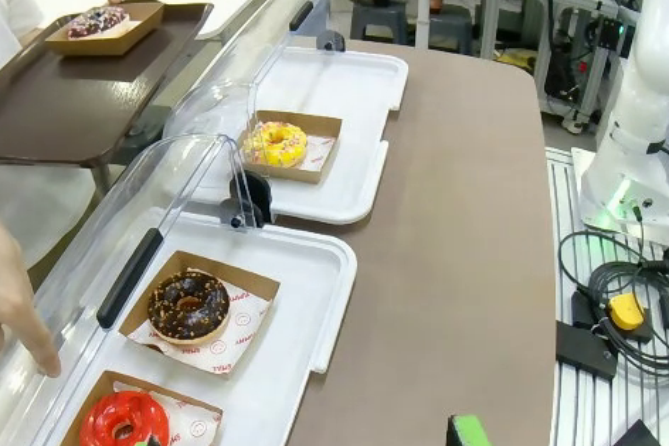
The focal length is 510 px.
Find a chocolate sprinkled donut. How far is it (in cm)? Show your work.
Location: (190, 305)
Endpoints: (149, 307), (228, 307)
Apparent size = 228 - 149 = 79 px
Actual size ~ 8.9 cm
Distance from the camera = focal length * actual size / apparent size = 510 * 8.9 / 79 = 57.5 cm
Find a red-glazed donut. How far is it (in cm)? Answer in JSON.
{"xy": [124, 418], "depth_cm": 48.6}
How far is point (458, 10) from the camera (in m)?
2.122
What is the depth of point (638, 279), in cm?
71.5
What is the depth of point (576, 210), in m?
0.838
